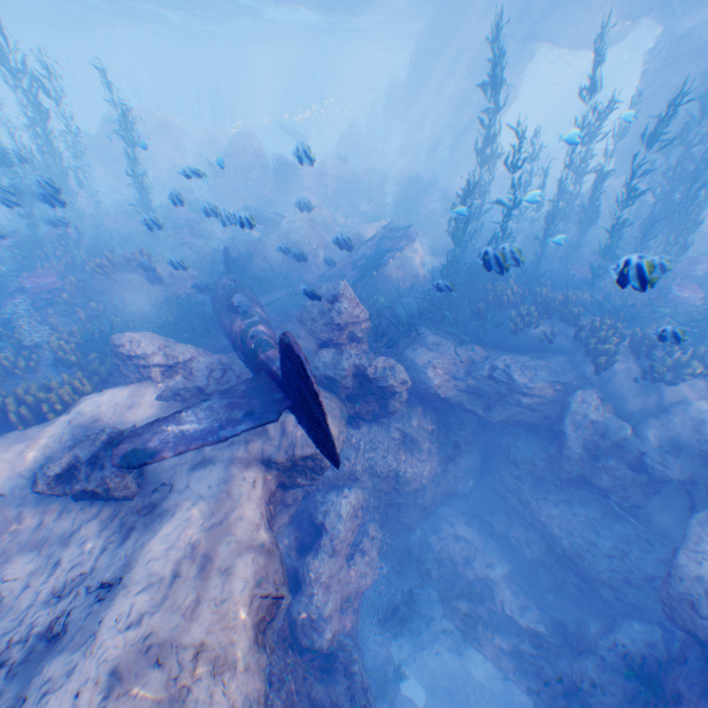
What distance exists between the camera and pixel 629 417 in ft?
30.5

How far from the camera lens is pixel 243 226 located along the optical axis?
27.5 ft

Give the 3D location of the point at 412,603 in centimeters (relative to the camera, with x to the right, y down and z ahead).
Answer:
(258, 1103, 1637)

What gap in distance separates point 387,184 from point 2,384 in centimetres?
2190

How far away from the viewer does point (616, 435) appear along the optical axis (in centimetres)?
895

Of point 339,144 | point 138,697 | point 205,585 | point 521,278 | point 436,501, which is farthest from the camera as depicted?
point 339,144

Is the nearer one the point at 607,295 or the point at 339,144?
the point at 607,295

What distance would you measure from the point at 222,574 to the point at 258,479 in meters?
1.62

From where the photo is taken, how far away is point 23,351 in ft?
33.6

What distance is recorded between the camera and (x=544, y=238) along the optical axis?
1302cm

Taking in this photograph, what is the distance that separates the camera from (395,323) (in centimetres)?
1210

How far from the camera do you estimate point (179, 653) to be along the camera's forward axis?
432 centimetres

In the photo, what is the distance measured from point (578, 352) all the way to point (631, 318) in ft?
5.90

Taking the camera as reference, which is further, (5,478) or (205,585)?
(5,478)

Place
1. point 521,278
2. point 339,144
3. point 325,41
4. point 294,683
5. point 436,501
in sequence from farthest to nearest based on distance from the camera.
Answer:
point 325,41 → point 339,144 → point 521,278 → point 436,501 → point 294,683

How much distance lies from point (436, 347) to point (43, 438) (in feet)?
30.8

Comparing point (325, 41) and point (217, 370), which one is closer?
point (217, 370)

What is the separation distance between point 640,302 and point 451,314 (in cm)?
630

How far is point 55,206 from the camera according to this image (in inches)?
388

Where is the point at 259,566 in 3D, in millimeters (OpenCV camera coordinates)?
(-1383, 3104, 5447)

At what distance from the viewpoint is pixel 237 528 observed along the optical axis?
5625 mm

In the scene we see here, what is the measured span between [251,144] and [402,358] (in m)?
19.8

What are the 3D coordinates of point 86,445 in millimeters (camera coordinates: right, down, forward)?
(-4326, 1477, 6031)
